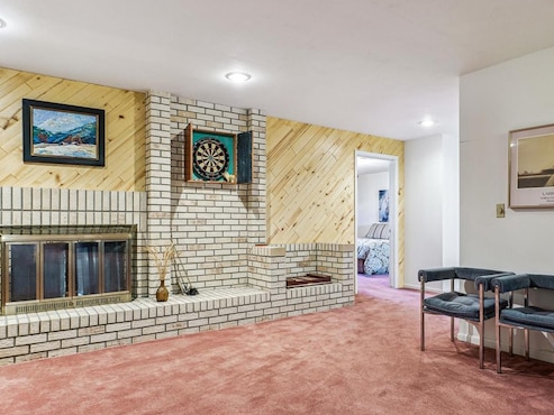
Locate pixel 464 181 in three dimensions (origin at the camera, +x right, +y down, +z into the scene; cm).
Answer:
(171, -24, 368)

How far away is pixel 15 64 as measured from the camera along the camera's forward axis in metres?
3.75

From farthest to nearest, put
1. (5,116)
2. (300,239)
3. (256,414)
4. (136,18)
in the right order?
(300,239)
(5,116)
(136,18)
(256,414)

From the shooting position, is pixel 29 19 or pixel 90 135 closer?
pixel 29 19

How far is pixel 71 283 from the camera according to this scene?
394 cm

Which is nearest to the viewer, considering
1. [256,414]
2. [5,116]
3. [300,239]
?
[256,414]

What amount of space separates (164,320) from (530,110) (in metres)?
3.65

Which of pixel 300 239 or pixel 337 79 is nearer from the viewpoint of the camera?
pixel 337 79

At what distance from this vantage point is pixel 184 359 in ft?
10.9

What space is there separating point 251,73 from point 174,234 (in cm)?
189

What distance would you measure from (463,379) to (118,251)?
3.29 metres

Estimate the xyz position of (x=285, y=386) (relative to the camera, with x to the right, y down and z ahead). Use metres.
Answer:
(0.06, 1.18, 2.72)

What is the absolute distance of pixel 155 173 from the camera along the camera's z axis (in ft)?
14.3

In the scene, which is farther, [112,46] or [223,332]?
[223,332]

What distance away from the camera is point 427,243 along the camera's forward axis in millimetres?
6264

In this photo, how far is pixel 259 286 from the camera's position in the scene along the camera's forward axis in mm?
4820

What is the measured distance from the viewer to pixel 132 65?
3.71 m

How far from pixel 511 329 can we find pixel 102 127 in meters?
4.16

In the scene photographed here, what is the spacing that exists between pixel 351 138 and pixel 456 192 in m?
1.84

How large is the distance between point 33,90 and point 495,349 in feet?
15.4

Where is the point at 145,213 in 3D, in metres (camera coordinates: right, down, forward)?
(-1.34, 0.07, 4.39)

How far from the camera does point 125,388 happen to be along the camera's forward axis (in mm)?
2749

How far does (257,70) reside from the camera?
3.76 m
